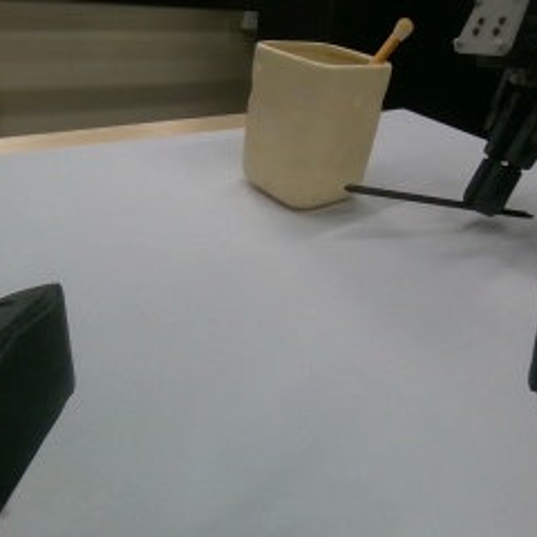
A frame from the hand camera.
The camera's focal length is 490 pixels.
Give your best guess for how wide the pale wooden cup is.
Answer: Roughly 9.6 cm.
What's the z-distance of the wooden stick at column 392, row 39 from the camera?
Answer: Roughly 35.1 cm.
which one closer to camera, the thin black stick at column 410, row 198 or the pale wooden cup?
Answer: The pale wooden cup.
